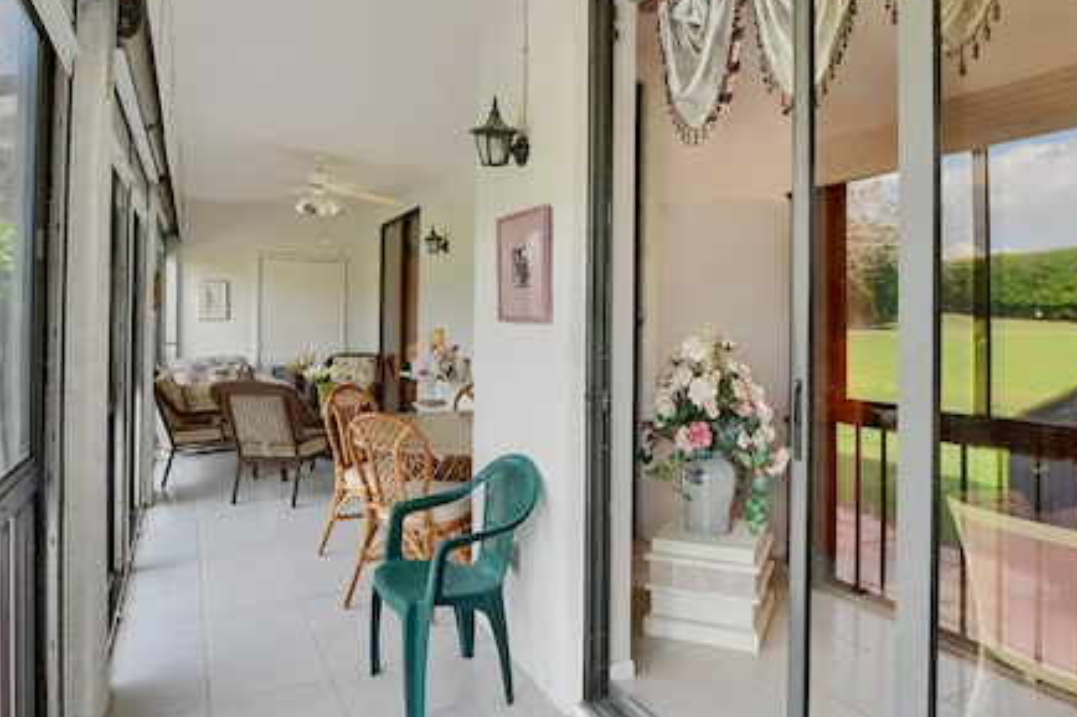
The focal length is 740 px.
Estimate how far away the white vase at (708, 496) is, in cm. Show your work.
Opposite edges: (708, 457), (708, 537)
True size ≈ 34.0 cm
Size in the image = 537 - 457 = 80 px
Depth = focal length · true size / size in the image = 740 · 34.0 / 80 = 314.5 cm
